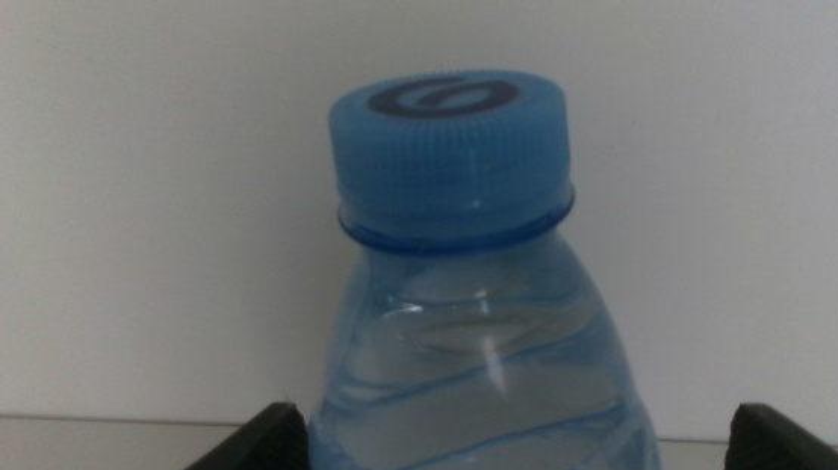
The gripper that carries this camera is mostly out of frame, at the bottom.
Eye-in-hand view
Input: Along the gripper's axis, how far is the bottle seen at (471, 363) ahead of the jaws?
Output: 4.8 inches
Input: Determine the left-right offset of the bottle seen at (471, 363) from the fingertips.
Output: left 0.4 inches
